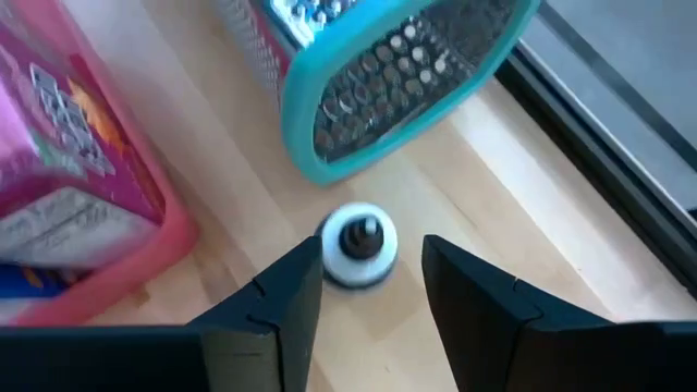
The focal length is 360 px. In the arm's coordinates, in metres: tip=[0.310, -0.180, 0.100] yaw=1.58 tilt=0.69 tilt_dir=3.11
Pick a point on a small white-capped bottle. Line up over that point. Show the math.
Small white-capped bottle: pixel (359, 245)
Going straight down, the gripper lands at: (377, 258)
Gap right in the image ≈ -0.006 m
Gap up in the image ≈ 0.004 m
Image right, in the arm's axes = (cos(yaw), sin(yaw)) = (cos(1.58), sin(1.58)) = (-0.009, 1.000)
Image up, in the arm's axes = (-sin(yaw), cos(yaw)) = (-1.000, -0.009)
Move = gap right × image right + gap up × image up = -0.006 × (-0.009, 1.000) + 0.004 × (-1.000, -0.009) = (-0.004, -0.006) m
New position = tip + move = (0.310, -0.180) + (-0.004, -0.006) = (0.306, -0.186) m
Distance to move = √((-0.004)² + (-0.006)²) = 0.007 m
Lined up before the move (within 0.02 m)? 0.007 < 0.02, so yes
